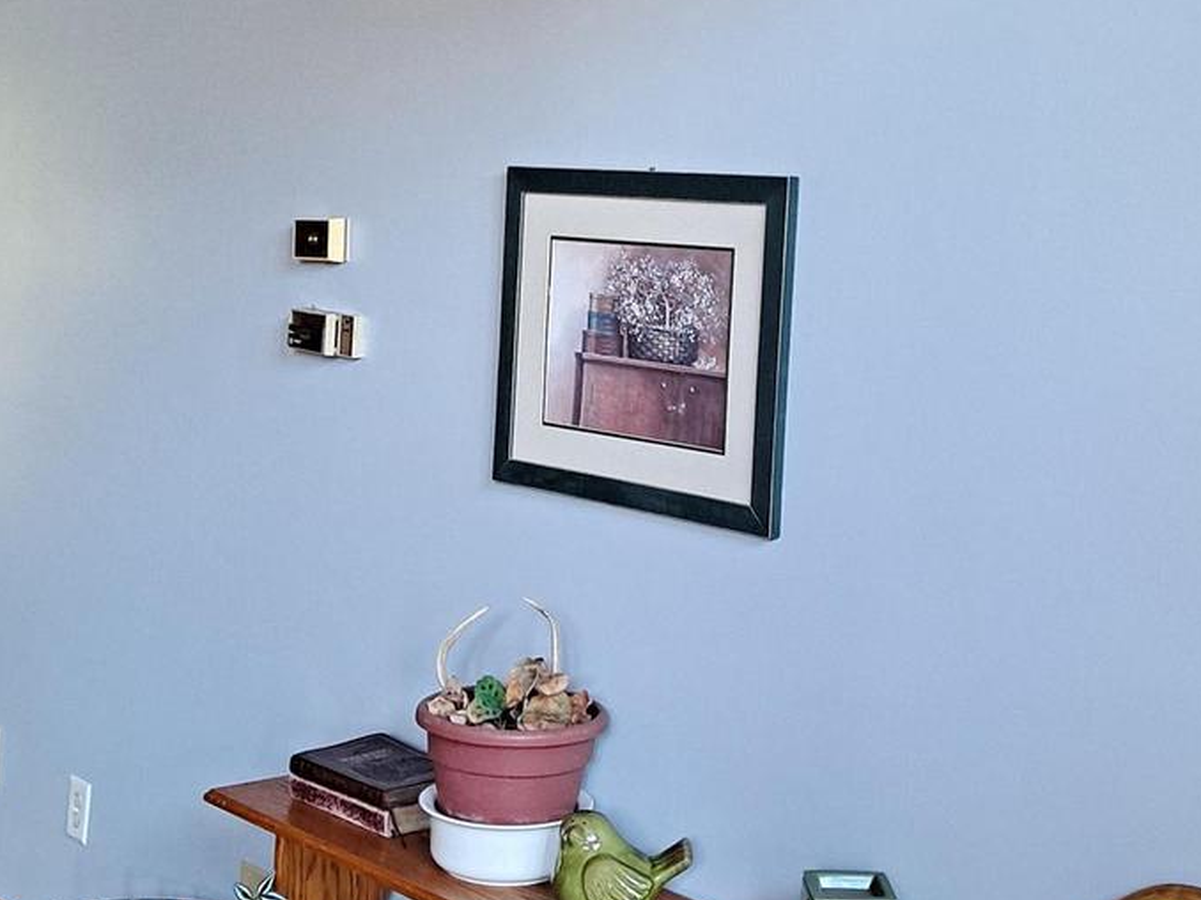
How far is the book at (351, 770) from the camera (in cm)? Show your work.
Endpoints: (291, 755), (420, 796)
Actual span ≈ 20.5 cm
Span in pixels = √((420 - 291)² + (796 - 755)²) = 135 px
Focal length ≈ 1960 px
Distance from the camera = focal length × actual span / span in pixels = 1960 × 20.5 / 135 = 297.6 cm
